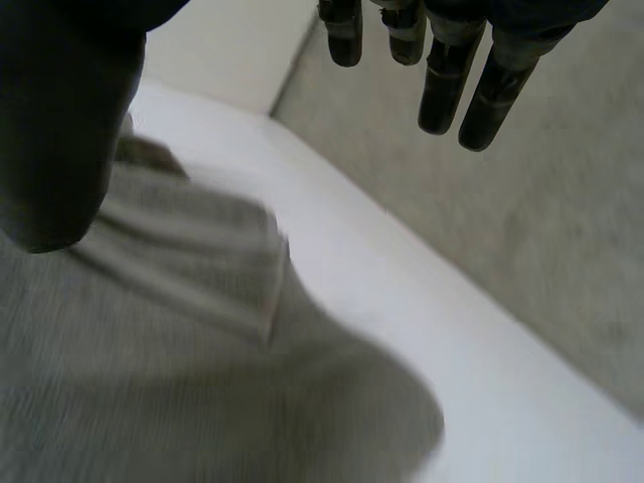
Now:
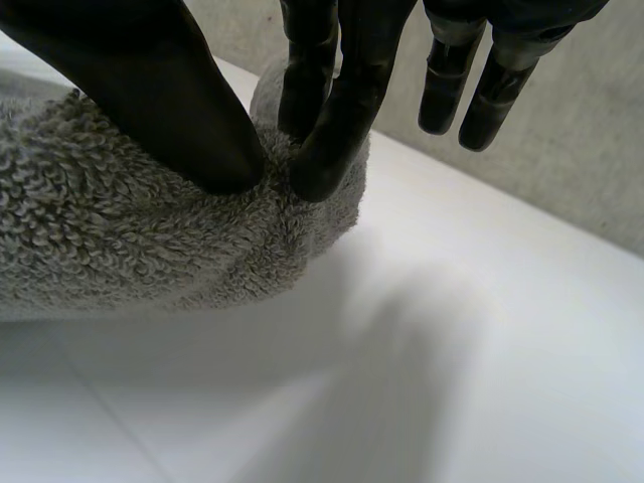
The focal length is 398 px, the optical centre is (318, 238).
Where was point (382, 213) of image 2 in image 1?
[525, 447]
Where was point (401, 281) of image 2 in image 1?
out of view
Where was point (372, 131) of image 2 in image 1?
[481, 293]
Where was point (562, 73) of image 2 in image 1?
out of view
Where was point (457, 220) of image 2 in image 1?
[595, 464]
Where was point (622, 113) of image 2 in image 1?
out of view
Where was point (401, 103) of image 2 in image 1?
[521, 276]
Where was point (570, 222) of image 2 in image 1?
out of view
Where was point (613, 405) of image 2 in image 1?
out of view
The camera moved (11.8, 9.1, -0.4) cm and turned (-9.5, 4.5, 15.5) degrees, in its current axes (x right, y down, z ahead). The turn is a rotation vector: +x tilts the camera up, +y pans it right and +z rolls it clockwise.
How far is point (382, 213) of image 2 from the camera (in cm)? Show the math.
In image 1: (525, 447)
Lens distortion: small
Without the rotation = (525, 447) rotated by (9.5, -4.5, -15.5) degrees = (512, 312)
Shift in x = 512 - 382 = 130 px
Pixels from centre = 512 - 318 = 194 px
Depth = (focal length * move right - pixels from centre * move ahead) / shift = (398 * 11.8 - 194 * (-0.4)) / 130 = (4696.4 - (-77.6)) / 130 = 4774 / 130 = 36.7 cm
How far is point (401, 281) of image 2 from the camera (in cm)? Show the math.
In image 1: out of view, so can't triangulate
Depth ≈ 27.6 cm
